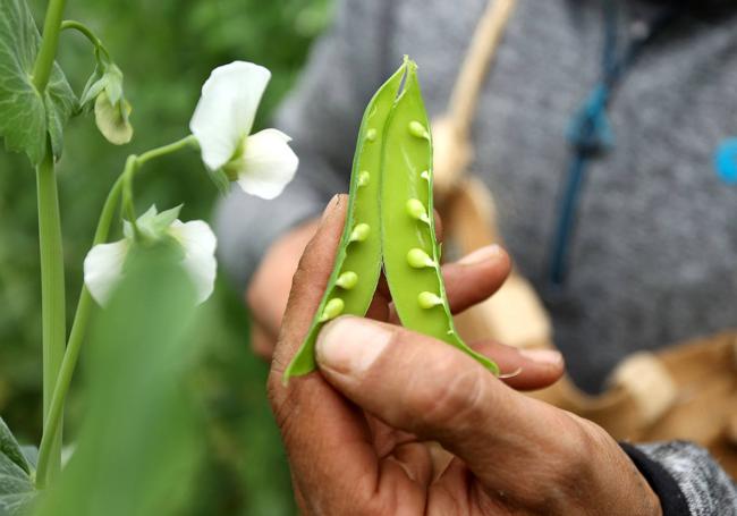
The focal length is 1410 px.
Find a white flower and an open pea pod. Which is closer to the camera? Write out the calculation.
White flower: at (235, 135), depth: about 31.9 cm
Open pea pod: at (389, 225), depth: about 36.3 cm
Depths: 31.9 < 36.3
Answer: white flower
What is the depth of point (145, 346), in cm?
21.1
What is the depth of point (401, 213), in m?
0.363
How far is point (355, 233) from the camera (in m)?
0.356
